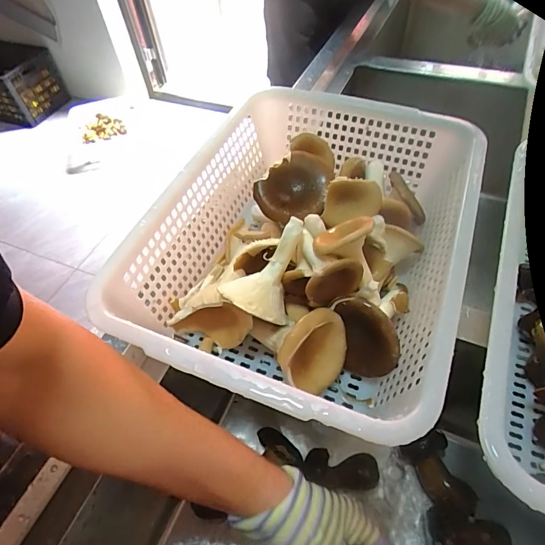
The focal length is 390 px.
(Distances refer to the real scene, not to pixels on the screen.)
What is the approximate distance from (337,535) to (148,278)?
0.912 ft

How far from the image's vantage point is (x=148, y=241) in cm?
38.6

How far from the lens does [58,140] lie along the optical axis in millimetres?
2055

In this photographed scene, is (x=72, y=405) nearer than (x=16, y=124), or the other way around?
(x=72, y=405)

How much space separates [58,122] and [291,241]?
2.296m

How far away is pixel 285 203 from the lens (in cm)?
43.7

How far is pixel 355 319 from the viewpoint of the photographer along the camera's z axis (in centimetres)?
36.2

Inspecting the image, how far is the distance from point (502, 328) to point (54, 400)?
339 mm

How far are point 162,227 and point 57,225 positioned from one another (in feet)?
4.979

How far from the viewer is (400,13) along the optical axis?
86.9 centimetres

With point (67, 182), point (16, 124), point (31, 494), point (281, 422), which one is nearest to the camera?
point (31, 494)

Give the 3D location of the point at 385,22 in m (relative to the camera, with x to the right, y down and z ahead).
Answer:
(0.260, -0.578, 0.893)

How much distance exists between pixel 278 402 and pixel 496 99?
652 millimetres

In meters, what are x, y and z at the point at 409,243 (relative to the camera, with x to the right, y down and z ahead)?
(0.152, -0.033, 0.429)

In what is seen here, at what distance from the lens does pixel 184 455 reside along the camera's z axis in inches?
11.45

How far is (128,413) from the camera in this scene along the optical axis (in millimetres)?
286

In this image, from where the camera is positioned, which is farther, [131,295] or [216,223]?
[216,223]

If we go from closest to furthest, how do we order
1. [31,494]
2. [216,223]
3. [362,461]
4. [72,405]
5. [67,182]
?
[72,405] → [31,494] → [216,223] → [362,461] → [67,182]

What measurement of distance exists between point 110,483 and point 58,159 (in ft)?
6.616

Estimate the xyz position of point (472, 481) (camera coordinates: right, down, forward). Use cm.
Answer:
(27.9, 29.3, 54.1)

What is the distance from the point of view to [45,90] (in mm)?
2141

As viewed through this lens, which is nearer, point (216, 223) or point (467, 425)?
point (216, 223)

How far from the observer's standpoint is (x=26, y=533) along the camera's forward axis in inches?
12.98
